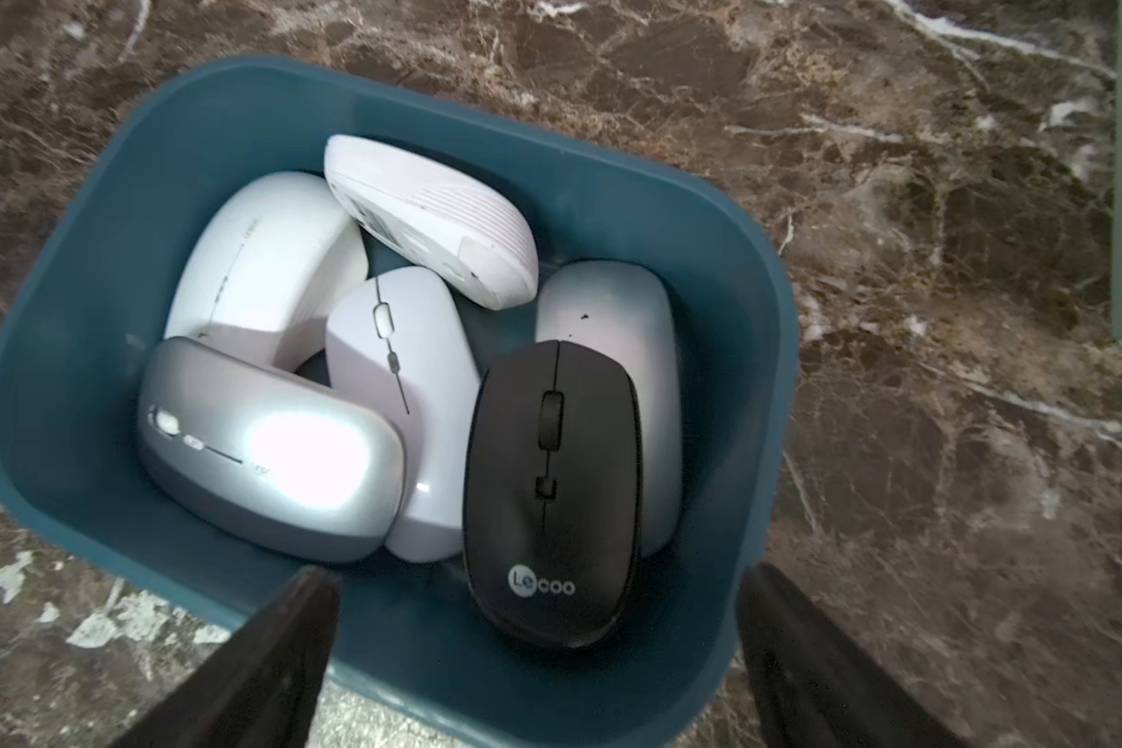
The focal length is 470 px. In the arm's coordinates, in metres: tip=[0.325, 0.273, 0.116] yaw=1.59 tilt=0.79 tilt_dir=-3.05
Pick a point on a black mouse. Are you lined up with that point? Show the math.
Black mouse: pixel (551, 514)
Where the gripper would land if lowered vertically: (544, 565)
Error right in the image ≈ 0.002 m
Error up in the image ≈ 0.014 m
Image right, in the arm's axes = (cos(yaw), sin(yaw)) = (cos(1.59), sin(1.59)) = (-0.019, 1.000)
Image up, in the arm's axes = (-sin(yaw), cos(yaw)) = (-1.000, -0.019)
Move = error right × image right + error up × image up = 0.002 × (-0.019, 1.000) + 0.014 × (-1.000, -0.019) = (-0.014, 0.002) m
Target = tip + move = (0.325, 0.273) + (-0.014, 0.002) = (0.311, 0.275) m
Distance to move = √((-0.014)² + 0.002²) = 0.014 m
Lined up (within 0.02 m)? 0.014 < 0.02, so yes
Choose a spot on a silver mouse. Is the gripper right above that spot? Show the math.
Silver mouse: pixel (284, 461)
Where the gripper would land if lowered vertically: (544, 565)
Error right in the image ≈ -0.088 m
Error up in the image ≈ 0.028 m
Image right, in the arm's axes = (cos(yaw), sin(yaw)) = (cos(1.59), sin(1.59)) = (-0.019, 1.000)
Image up, in the arm's axes = (-sin(yaw), cos(yaw)) = (-1.000, -0.019)
Move = error right × image right + error up × image up = -0.088 × (-0.019, 1.000) + 0.028 × (-1.000, -0.019) = (-0.026, -0.089) m
Target = tip + move = (0.325, 0.273) + (-0.026, -0.089) = (0.299, 0.184) m
Distance to move = √((-0.026)² + (-0.089)²) = 0.093 m
Lined up (within 0.02 m)? 0.093 ≥ 0.02, so no
